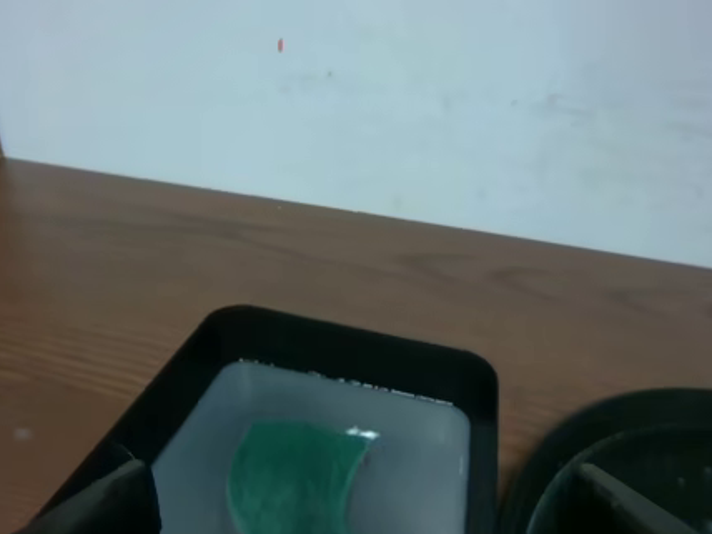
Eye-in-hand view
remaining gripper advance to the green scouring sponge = 13.8cm
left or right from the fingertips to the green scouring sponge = Left
